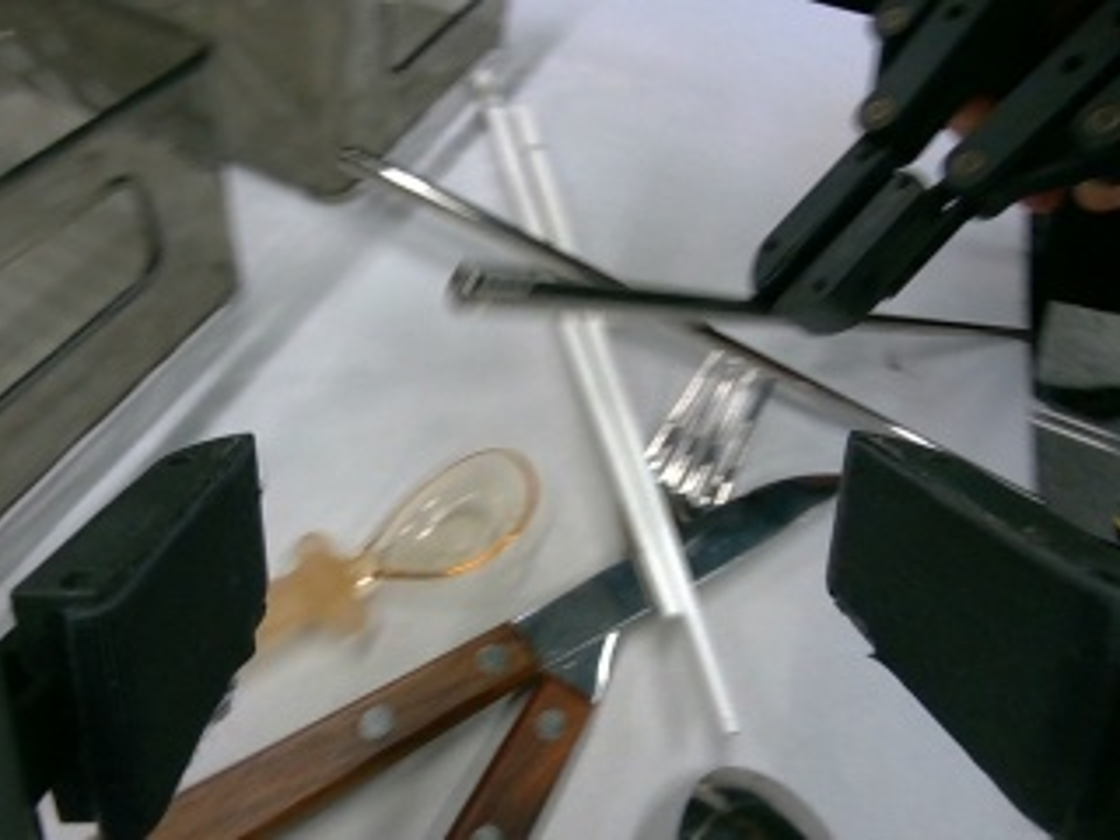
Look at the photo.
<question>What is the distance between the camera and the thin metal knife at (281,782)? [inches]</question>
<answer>5.8 inches.</answer>
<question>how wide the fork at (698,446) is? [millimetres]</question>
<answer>24 millimetres.</answer>
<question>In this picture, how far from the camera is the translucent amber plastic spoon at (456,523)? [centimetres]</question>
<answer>19.7 centimetres.</answer>
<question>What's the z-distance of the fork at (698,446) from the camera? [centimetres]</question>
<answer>22.0 centimetres.</answer>
